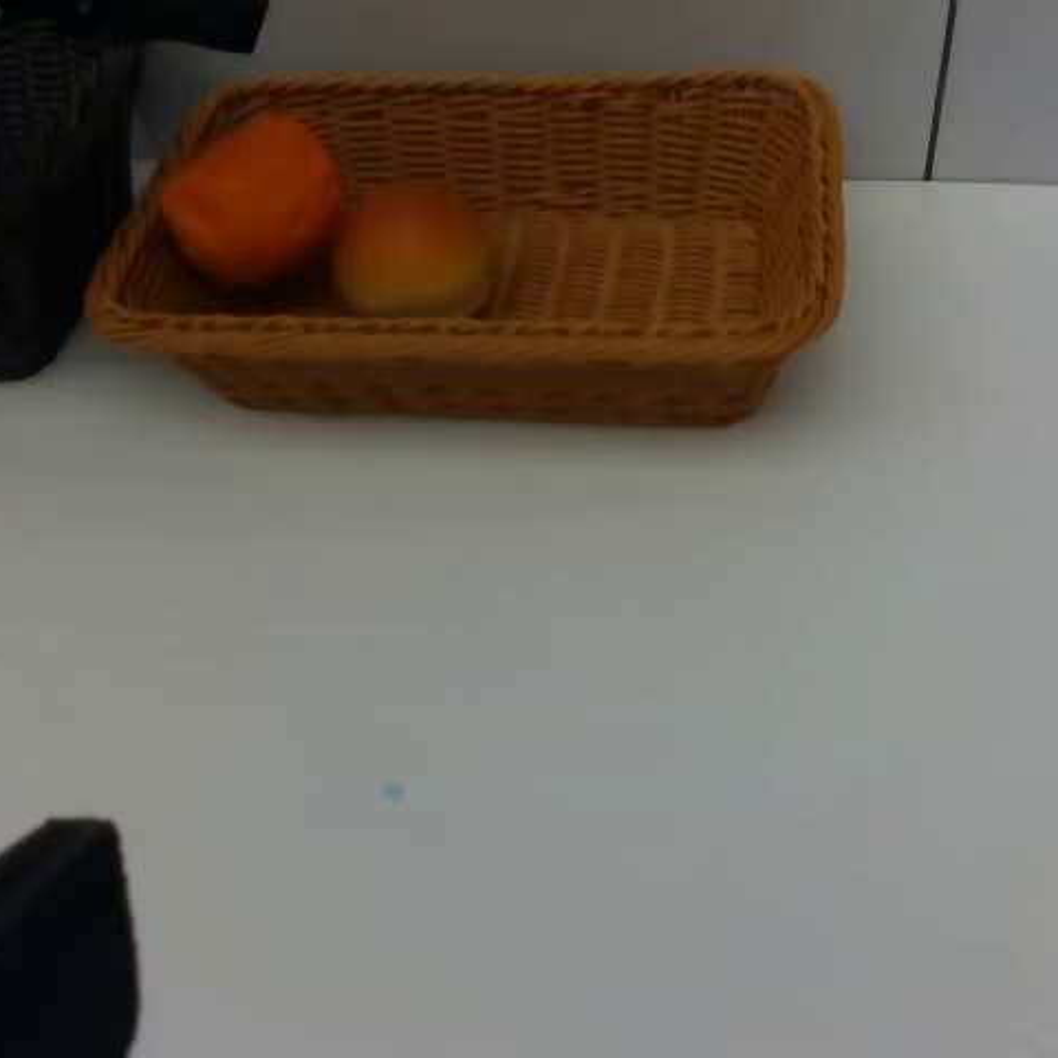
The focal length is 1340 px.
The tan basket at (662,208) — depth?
0.661 meters.
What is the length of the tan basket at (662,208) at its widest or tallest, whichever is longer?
0.300 meters.
